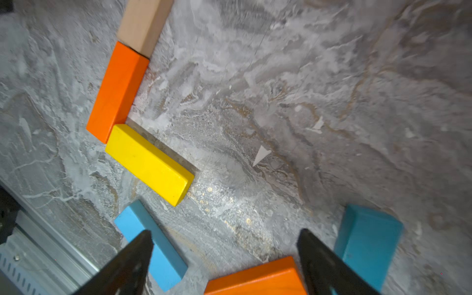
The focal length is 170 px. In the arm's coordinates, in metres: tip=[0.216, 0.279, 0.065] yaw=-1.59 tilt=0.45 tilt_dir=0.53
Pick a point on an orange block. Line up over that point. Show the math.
Orange block: pixel (126, 68)
Going straight down, the gripper lands at: (243, 199)
Gap right in the picture ≈ -0.104 m
Gap up in the picture ≈ 0.111 m
Picture right, in the arm's axes = (cos(yaw), sin(yaw)) = (cos(-1.59), sin(-1.59)) = (-0.019, -1.000)
Picture up, in the arm's axes = (-sin(yaw), cos(yaw)) = (1.000, -0.019)
Move = gap right * picture right + gap up * picture up = -0.104 * (-0.019, -1.000) + 0.111 * (1.000, -0.019) = (0.113, 0.102) m
Target = tip + move = (0.216, 0.279) + (0.113, 0.102) = (0.329, 0.381) m
Length of the move = sqrt(0.113^2 + 0.102^2) = 0.152 m
Already lined up (within 0.02 m)? 0.152 >= 0.02, so no
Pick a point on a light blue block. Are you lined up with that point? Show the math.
Light blue block: pixel (371, 230)
Going straight down, the gripper lands at: (243, 199)
Gap right in the picture ≈ 0.094 m
Gap up in the picture ≈ -0.007 m
Picture right, in the arm's axes = (cos(yaw), sin(yaw)) = (cos(-1.59), sin(-1.59)) = (-0.019, -1.000)
Picture up, in the arm's axes = (-sin(yaw), cos(yaw)) = (1.000, -0.019)
Move = gap right * picture right + gap up * picture up = 0.094 * (-0.019, -1.000) + (-0.007) * (1.000, -0.019) = (-0.009, -0.094) m
Target = tip + move = (0.216, 0.279) + (-0.009, -0.094) = (0.207, 0.185) m
Length of the move = sqrt((-0.009)^2 + (-0.094)^2) = 0.094 m
Lined up (within 0.02 m)? 0.094 >= 0.02, so no
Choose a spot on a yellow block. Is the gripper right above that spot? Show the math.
Yellow block: pixel (141, 158)
Going straight down, the gripper lands at: (243, 199)
Gap right in the picture ≈ -0.093 m
Gap up in the picture ≈ 0.034 m
Picture right, in the arm's axes = (cos(yaw), sin(yaw)) = (cos(-1.59), sin(-1.59)) = (-0.019, -1.000)
Picture up, in the arm's axes = (-sin(yaw), cos(yaw)) = (1.000, -0.019)
Move = gap right * picture right + gap up * picture up = -0.093 * (-0.019, -1.000) + 0.034 * (1.000, -0.019) = (0.036, 0.092) m
Target = tip + move = (0.216, 0.279) + (0.036, 0.092) = (0.252, 0.371) m
Length of the move = sqrt(0.036^2 + 0.092^2) = 0.099 m
Lined up (within 0.02 m)? 0.099 >= 0.02, so no
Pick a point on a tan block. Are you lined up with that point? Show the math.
Tan block: pixel (146, 13)
Going straight down, the gripper lands at: (243, 199)
Gap right in the picture ≈ -0.081 m
Gap up in the picture ≈ 0.151 m
Picture right, in the arm's axes = (cos(yaw), sin(yaw)) = (cos(-1.59), sin(-1.59)) = (-0.019, -1.000)
Picture up, in the arm's axes = (-sin(yaw), cos(yaw)) = (1.000, -0.019)
Move = gap right * picture right + gap up * picture up = -0.081 * (-0.019, -1.000) + 0.151 * (1.000, -0.019) = (0.153, 0.078) m
Target = tip + move = (0.216, 0.279) + (0.153, 0.078) = (0.369, 0.357) m
Length of the move = sqrt(0.153^2 + 0.078^2) = 0.172 m
Lined up (within 0.02 m)? 0.172 >= 0.02, so no
